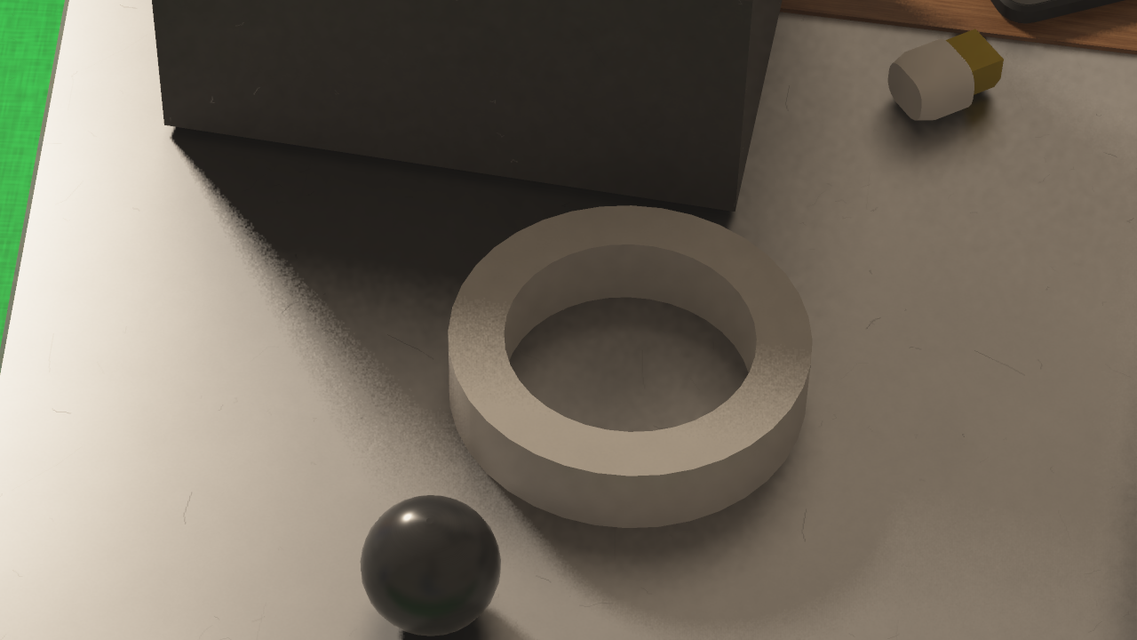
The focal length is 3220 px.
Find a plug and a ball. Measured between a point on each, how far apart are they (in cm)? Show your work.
Plug: pixel (943, 76), depth ≈ 105.4 cm
Ball: pixel (430, 565), depth ≈ 89.1 cm
Offset across the image ≈ 21.9 cm
Depth offset = 105.4 - 89.1 = 16.3 cm
Total distance = √(offset across the image² + depth offset²) = √(21.9² + 16.3²) = 27.3 cm
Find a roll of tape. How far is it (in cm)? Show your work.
Location: (616, 460)
Edge pixels: (449, 350), (808, 383)
Size in the image = √((808 - 449)² + (383 - 350)²) = 361 px
True size ≈ 10.7 cm
Distance from the camera = focal length · true size / size in the image = 3220 · 10.7 / 361 = 95.4 cm
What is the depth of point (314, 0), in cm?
100.0
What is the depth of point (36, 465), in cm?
95.9
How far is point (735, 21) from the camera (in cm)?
97.3
